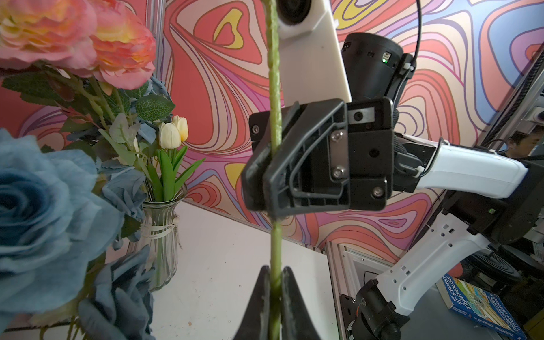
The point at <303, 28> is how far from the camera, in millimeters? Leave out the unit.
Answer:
125
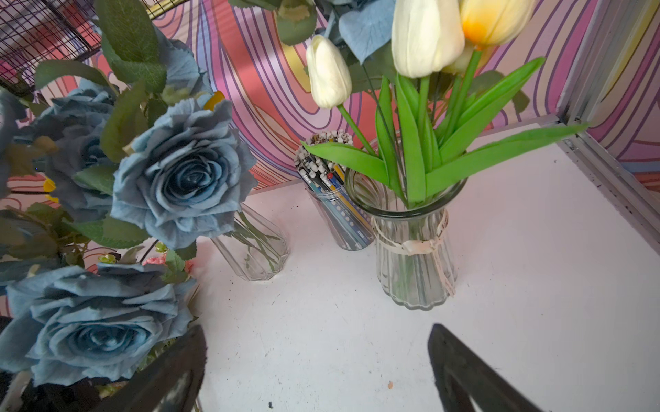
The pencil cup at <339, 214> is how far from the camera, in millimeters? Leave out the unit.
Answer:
349
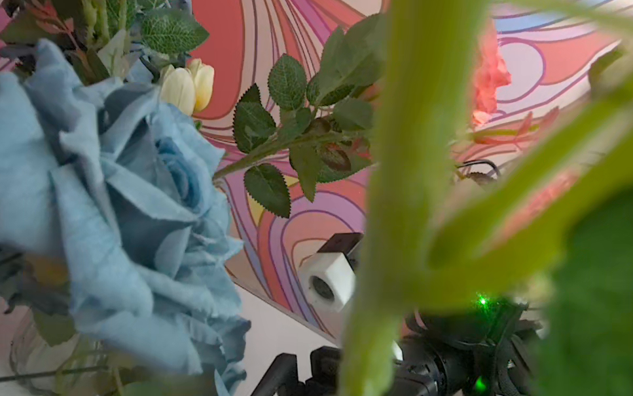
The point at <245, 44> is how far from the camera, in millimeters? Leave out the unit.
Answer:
705
